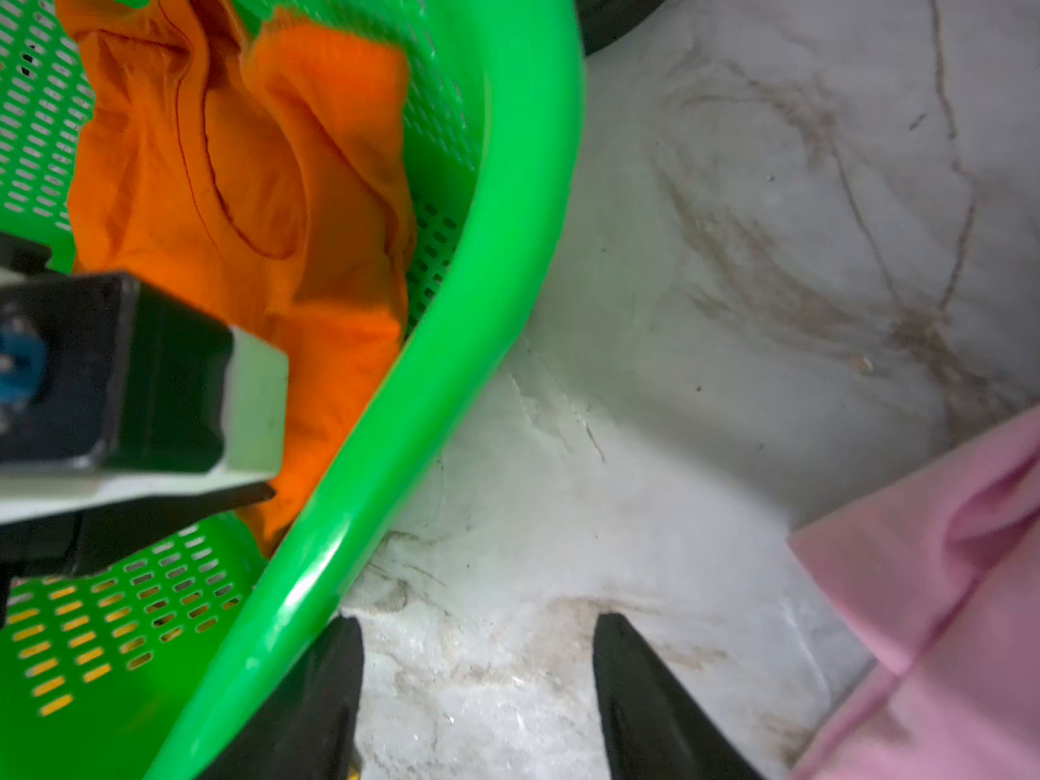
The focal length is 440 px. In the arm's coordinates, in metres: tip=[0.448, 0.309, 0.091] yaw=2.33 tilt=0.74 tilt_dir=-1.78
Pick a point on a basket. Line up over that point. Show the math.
Basket: pixel (135, 662)
Going straight down, the gripper lands at: (569, 563)
Error right in the picture: about -0.145 m
Error up in the picture: about -0.036 m
Picture right, in the arm's axes = (cos(yaw), sin(yaw)) = (cos(2.33), sin(2.33)) = (-0.688, 0.725)
Picture up, in the arm's axes = (-sin(yaw), cos(yaw)) = (-0.725, -0.688)
Move = error right * picture right + error up * picture up = -0.145 * (-0.688, 0.725) + (-0.036) * (-0.725, -0.688) = (0.126, -0.080) m
New position = tip + move = (0.448, 0.309) + (0.126, -0.080) = (0.574, 0.229) m
Length of the move = sqrt(0.126^2 + (-0.080)^2) = 0.149 m
Lined up already (within 0.02 m)? 0.149 >= 0.02, so no
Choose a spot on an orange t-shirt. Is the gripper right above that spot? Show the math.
Orange t-shirt: pixel (239, 193)
Going straight down, the gripper lands at: (569, 563)
Error right in the picture: about -0.114 m
Error up in the picture: about 0.129 m
Picture right, in the arm's axes = (cos(yaw), sin(yaw)) = (cos(2.33), sin(2.33)) = (-0.688, 0.725)
Picture up, in the arm's axes = (-sin(yaw), cos(yaw)) = (-0.725, -0.688)
Move = error right * picture right + error up * picture up = -0.114 * (-0.688, 0.725) + 0.129 * (-0.725, -0.688) = (-0.015, -0.171) m
New position = tip + move = (0.448, 0.309) + (-0.015, -0.171) = (0.433, 0.138) m
Length of the move = sqrt((-0.015)^2 + (-0.171)^2) = 0.172 m
Lined up (within 0.02 m)? 0.172 >= 0.02, so no
